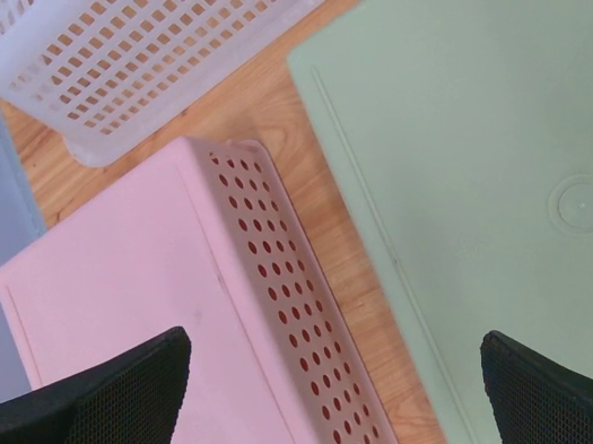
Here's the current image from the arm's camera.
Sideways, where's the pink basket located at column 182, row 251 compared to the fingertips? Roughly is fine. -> 9 centimeters to the left
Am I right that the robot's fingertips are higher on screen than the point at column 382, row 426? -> yes
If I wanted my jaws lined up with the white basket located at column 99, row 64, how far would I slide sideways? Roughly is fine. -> 16 centimeters to the left
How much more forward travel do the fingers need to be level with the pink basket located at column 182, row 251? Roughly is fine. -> 11 centimeters
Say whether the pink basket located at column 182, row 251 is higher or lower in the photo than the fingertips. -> higher
